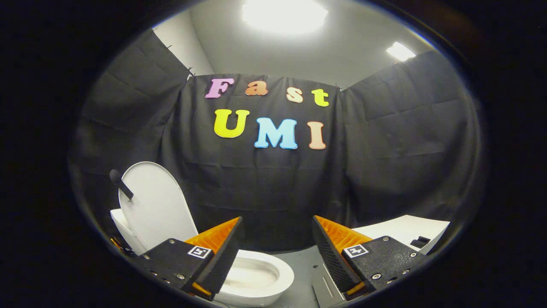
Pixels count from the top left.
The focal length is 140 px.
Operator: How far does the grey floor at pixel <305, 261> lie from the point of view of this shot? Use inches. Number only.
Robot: 34.0
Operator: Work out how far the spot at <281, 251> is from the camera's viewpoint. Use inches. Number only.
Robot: 41.1
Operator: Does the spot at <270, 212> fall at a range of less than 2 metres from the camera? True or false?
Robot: true
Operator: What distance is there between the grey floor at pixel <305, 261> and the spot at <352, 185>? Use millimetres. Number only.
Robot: 867
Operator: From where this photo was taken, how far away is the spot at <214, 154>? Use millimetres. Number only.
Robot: 1042
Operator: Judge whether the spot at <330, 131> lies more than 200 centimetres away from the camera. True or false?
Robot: false
